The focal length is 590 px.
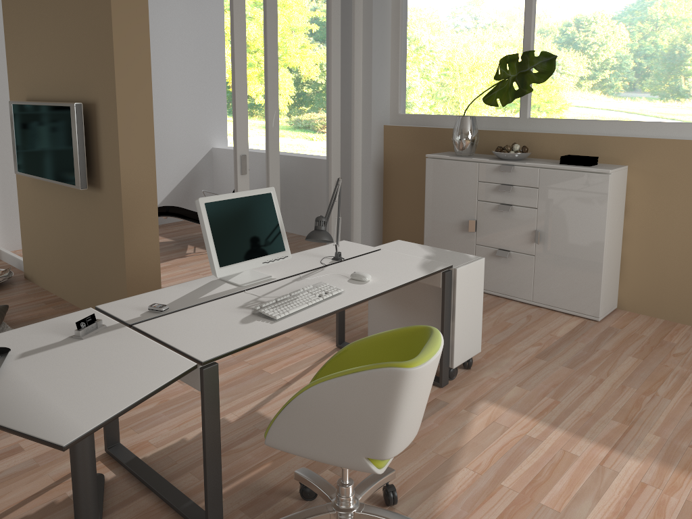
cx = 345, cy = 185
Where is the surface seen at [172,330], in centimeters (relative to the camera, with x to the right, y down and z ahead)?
(-67, 56, 232)

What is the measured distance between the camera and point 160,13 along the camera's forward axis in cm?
703

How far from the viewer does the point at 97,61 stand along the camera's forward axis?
12.7 feet

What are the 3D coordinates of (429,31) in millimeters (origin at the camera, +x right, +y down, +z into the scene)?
(770, -1425, 5485)

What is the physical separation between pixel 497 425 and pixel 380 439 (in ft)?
4.31

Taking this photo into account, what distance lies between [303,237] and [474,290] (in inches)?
87.3

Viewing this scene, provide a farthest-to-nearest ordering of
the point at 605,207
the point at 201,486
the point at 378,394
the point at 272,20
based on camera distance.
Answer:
the point at 272,20 > the point at 605,207 > the point at 201,486 > the point at 378,394

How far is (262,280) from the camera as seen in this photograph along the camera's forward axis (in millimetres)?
2927

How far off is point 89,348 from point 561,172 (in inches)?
132

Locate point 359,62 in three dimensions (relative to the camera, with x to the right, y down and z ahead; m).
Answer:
(0.12, -1.17, 5.64)

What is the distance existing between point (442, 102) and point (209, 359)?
12.8ft

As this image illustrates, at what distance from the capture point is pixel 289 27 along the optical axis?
492 centimetres

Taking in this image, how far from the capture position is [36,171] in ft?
14.6

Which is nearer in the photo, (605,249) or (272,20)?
(605,249)

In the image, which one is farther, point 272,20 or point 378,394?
point 272,20

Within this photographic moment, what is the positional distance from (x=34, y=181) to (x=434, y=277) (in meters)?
3.44

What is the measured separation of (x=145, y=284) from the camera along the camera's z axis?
13.3ft

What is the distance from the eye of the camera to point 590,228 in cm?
420

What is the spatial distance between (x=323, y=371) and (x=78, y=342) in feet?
3.00

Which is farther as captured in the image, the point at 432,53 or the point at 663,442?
the point at 432,53

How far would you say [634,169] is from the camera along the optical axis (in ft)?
14.2

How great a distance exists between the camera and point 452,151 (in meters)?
5.33

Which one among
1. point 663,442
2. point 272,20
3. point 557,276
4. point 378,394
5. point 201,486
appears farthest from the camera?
point 272,20
